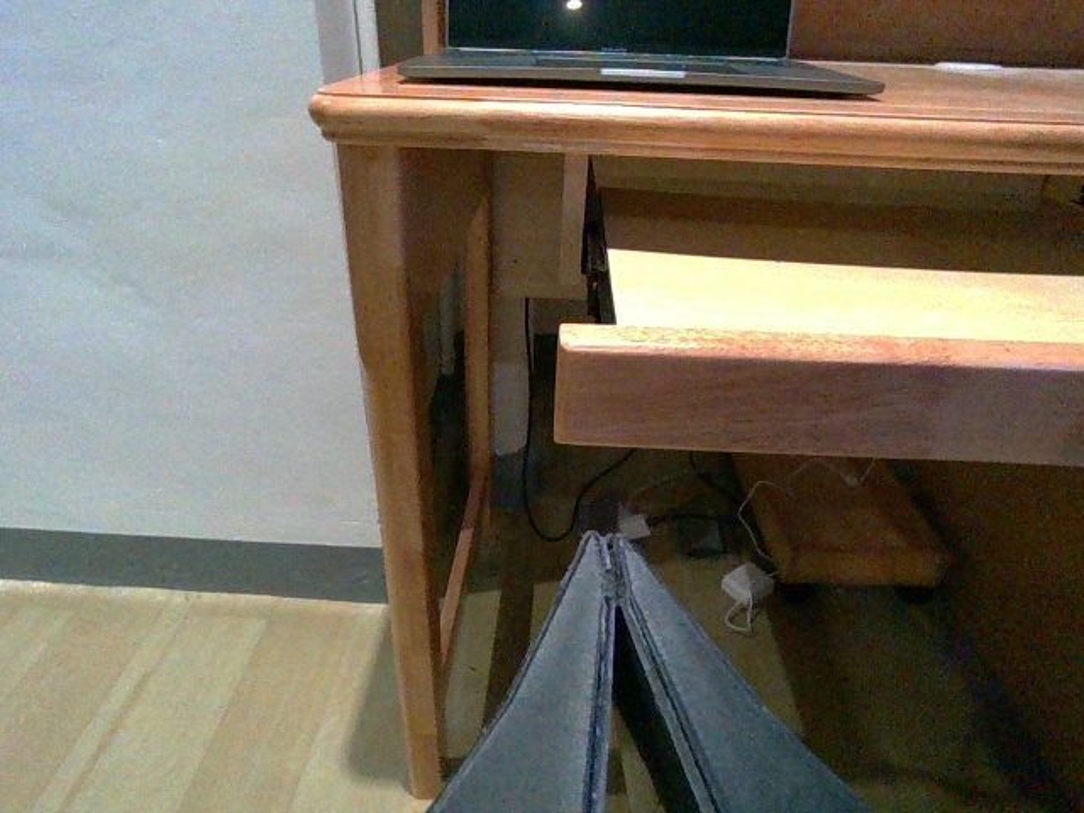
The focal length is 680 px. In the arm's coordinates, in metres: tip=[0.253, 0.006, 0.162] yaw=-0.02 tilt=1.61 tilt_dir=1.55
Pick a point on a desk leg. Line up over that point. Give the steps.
Desk leg: pixel (392, 459)
Going straight down, the gripper lands at: (576, 805)
Offset right in the picture ≈ -0.112 m
Offset up in the picture ≈ 0.359 m
Picture right, in the arm's axes = (cos(yaw), sin(yaw)) = (cos(-0.02), sin(-0.02)) = (1.000, -0.020)
Picture up, in the arm's axes = (-sin(yaw), cos(yaw)) = (0.020, 1.000)
Move = offset right · picture right + offset up · picture up = -0.112 · (1.000, -0.020) + 0.359 · (0.020, 1.000) = (-0.105, 0.361) m
New position = tip + move = (0.253, 0.006) + (-0.105, 0.361) = (0.148, 0.367) m
Length of the move = √((-0.105)² + 0.361²) = 0.376 m
Already lined up (within 0.02 m)? 0.376 ≥ 0.02, so no
